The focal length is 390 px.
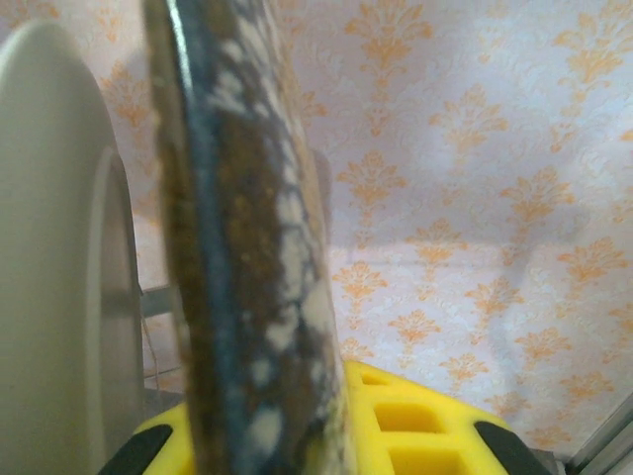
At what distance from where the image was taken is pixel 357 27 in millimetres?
273

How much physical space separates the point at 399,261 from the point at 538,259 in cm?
13.1

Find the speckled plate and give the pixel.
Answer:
(246,246)

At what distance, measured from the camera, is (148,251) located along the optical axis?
43.9cm

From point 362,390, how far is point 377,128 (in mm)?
269

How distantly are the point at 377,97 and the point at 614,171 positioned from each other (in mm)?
198

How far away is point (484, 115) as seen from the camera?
295 mm

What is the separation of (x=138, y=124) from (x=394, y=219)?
24.8cm

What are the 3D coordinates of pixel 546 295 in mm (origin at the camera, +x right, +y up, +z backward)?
(229, -62, -389)

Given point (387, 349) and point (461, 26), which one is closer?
point (461, 26)

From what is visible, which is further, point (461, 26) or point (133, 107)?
point (133, 107)

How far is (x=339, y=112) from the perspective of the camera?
0.312 meters

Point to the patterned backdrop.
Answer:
[475, 199]

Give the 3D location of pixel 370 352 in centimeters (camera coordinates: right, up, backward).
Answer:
(6.3, -14.9, -48.6)

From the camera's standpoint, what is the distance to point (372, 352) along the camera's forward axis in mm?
485

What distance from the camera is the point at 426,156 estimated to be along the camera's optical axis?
32.2 cm

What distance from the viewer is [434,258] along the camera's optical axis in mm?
385

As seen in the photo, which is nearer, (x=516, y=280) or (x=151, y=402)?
(x=516, y=280)

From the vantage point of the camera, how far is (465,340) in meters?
0.447
